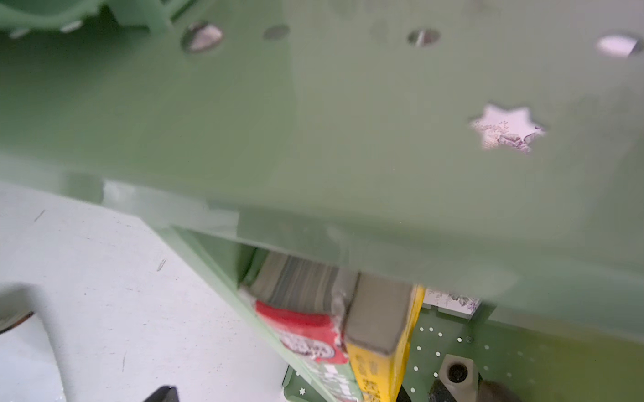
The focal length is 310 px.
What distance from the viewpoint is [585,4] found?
0.190ft

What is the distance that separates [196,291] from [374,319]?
22.0 cm

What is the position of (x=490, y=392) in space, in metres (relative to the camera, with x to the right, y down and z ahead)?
(0.048, 0.051, 0.083)

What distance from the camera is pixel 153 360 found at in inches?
8.77

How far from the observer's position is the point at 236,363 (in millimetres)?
333

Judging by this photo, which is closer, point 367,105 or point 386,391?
point 367,105

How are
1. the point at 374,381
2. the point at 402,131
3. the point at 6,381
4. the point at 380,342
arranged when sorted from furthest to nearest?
the point at 6,381 → the point at 374,381 → the point at 380,342 → the point at 402,131

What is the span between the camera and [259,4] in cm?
7.6

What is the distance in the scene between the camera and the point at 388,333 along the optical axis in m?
0.075

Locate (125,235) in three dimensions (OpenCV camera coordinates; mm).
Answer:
(-120, 21, 191)

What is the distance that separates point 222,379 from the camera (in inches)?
12.22

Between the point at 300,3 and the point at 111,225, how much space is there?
0.553ft

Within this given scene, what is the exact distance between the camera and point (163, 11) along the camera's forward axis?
0.075 meters

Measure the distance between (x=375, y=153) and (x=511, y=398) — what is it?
0.253ft

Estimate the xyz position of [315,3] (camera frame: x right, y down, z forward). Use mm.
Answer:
(-1, -41, 73)

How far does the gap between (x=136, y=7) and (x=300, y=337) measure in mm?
85

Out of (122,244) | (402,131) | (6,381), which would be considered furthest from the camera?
(122,244)

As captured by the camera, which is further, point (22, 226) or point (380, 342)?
point (22, 226)

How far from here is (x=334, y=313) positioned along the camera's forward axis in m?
0.076

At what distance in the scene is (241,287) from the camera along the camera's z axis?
83 millimetres

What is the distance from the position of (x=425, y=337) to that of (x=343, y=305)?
1.606 feet

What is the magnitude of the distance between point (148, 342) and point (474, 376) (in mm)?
305
